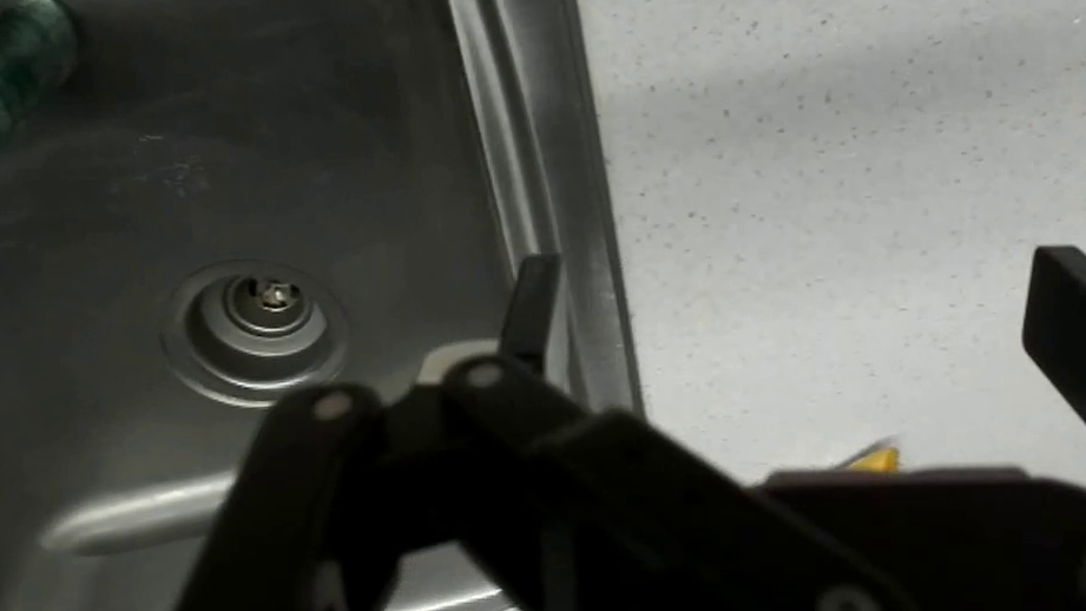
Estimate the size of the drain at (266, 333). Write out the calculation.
Actual size ≈ 11.2 cm
Edges: (163, 333), (346, 333)
Size in the image = 346 - 163 = 183 px
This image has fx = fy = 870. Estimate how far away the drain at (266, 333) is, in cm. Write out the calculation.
Distance from the camera = focal length × actual size / size in the image = 870 × 11.2 / 183 = 53.2 cm
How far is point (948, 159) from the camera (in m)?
0.423
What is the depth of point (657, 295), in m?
0.436
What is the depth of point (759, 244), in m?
0.432
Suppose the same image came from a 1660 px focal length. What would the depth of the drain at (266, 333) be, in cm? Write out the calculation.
Distance from the camera = focal length × actual size / size in the image = 1660 × 11.2 / 183 = 101.6 cm
